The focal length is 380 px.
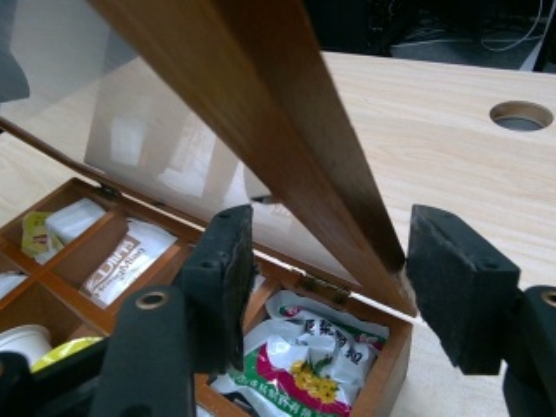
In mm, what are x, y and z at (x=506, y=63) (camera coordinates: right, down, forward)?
(960, -610, 1525)

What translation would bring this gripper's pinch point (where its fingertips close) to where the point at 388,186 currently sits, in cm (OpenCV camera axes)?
(7.1, -2.3, 17.7)

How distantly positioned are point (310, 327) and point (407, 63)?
36.5 cm

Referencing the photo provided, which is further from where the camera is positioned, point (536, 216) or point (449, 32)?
point (449, 32)

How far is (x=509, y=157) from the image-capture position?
11.21 inches

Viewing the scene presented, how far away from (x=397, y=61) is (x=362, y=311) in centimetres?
36.4

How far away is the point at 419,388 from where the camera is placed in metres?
0.183

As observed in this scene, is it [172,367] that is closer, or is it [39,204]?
[172,367]

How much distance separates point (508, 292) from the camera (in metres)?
0.065

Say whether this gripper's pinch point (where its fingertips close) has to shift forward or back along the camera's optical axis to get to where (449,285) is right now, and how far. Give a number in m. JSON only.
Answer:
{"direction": "back", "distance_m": 0.036}

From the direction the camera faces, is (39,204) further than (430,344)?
Yes

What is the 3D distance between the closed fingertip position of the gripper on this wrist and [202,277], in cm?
5.0

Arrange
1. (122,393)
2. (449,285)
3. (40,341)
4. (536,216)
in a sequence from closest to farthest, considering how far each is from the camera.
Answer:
(122,393) → (449,285) → (40,341) → (536,216)

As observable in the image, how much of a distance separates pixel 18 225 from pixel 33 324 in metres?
0.076

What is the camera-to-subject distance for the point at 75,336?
24.2cm

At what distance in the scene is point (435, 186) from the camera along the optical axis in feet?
0.914

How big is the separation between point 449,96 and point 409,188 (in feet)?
0.463

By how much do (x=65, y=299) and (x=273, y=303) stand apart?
0.366 feet

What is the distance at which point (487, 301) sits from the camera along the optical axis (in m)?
0.066

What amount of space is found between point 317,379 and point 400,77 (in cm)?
35.3

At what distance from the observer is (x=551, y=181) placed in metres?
0.259

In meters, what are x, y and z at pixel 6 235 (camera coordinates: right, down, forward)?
(-0.179, 0.018, 0.257)

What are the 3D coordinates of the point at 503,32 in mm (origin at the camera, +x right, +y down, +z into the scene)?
(1057, -829, 1705)

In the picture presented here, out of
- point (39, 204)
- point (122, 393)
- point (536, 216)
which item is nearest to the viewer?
point (122, 393)

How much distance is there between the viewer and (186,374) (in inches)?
2.07

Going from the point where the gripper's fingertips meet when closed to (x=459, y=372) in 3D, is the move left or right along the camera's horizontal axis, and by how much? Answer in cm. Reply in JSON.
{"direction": "right", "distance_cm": 7.6}

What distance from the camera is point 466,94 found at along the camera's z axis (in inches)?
14.12
